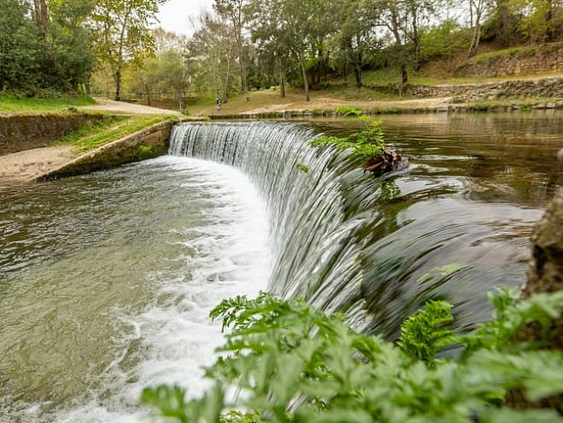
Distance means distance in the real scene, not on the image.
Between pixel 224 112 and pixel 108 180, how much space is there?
2091cm

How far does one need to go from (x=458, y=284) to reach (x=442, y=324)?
11.8 inches

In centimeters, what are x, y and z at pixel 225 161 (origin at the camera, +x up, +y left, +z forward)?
(198, 226, 1407)

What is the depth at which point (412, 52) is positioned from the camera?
32717mm

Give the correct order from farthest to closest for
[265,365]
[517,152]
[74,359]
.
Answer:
[517,152] → [74,359] → [265,365]

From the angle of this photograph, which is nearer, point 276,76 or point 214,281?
point 214,281

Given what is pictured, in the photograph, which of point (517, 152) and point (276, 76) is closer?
point (517, 152)

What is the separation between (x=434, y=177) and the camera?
388 centimetres

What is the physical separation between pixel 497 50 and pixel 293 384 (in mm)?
38658

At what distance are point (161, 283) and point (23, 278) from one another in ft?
7.06

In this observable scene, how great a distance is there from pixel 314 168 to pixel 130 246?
368cm

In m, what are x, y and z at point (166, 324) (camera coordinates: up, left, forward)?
(-1.41, 1.44, 4.40)

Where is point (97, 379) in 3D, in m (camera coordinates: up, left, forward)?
(-1.66, 1.83, 3.49)

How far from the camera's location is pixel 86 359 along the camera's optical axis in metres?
3.75

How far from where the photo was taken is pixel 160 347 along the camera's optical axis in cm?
399

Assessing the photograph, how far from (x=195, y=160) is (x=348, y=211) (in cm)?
1286

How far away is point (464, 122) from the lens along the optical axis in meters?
11.3

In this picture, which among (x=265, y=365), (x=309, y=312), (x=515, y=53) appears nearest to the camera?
(x=265, y=365)

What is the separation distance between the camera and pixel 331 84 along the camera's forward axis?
3667 centimetres

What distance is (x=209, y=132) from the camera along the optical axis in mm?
15476

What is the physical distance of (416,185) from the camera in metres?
3.60

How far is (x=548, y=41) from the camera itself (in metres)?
27.6

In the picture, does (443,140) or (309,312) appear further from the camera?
(443,140)
